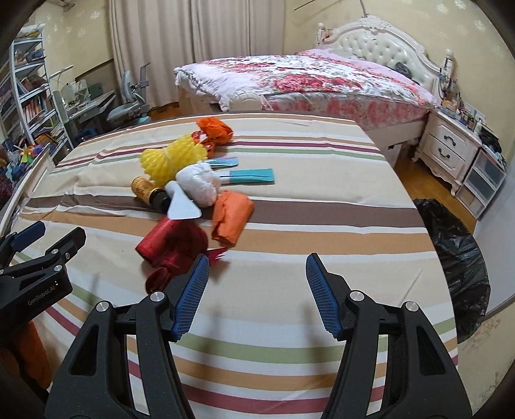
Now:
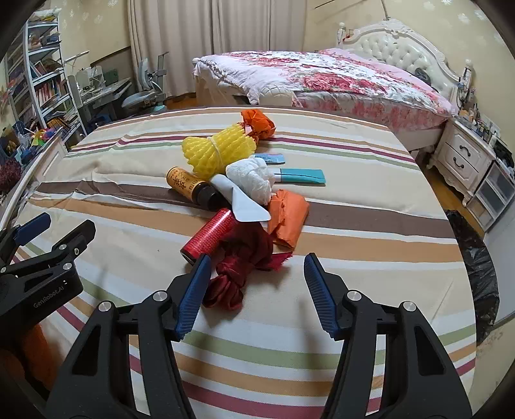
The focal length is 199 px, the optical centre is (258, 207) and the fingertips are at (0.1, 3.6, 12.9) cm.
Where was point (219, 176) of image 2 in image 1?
[172, 182]
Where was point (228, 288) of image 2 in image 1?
[168, 278]
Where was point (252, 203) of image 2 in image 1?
[187, 204]
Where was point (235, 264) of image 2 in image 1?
[176, 259]
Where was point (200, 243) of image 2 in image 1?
[150, 242]
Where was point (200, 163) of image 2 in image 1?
[155, 172]
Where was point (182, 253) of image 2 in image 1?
[137, 251]
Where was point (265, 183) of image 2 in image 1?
[207, 185]
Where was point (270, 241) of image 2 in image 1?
[204, 237]
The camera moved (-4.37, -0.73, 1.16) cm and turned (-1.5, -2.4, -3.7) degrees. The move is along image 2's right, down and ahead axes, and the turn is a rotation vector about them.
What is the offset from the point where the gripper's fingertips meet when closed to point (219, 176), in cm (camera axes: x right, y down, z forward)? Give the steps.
Match in image 1: (172, 182)
Lens distortion: too large to triangulate
Estimated depth ≈ 18.5 cm
Right of the camera = (x - centre x) * depth / focal length = (219 - 258) * 18.5 / 199 = -3.6 cm
Down from the camera = (y - centre y) * depth / focal length = (176 - 207) * 18.5 / 199 = -2.9 cm
Offset = (right, down, depth) - fingertips = (-3.6, -2.9, 18.5) - (0.1, 3.6, 12.9) = (-3.7, -6.5, 5.6) cm
Between the fingers? no
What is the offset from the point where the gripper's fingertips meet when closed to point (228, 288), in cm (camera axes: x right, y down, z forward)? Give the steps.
Match in image 1: (168, 278)
Lens distortion: too large to triangulate
Estimated depth ≈ 12.1 cm
Right of the camera ≈ -2.0 cm
Down from the camera ≈ 5.2 cm
Offset = (right, down, depth) - fingertips = (-2.0, 5.2, 12.1) - (0.1, 3.6, 12.9) = (-2.1, 1.6, -0.8) cm
Between the fingers? maybe
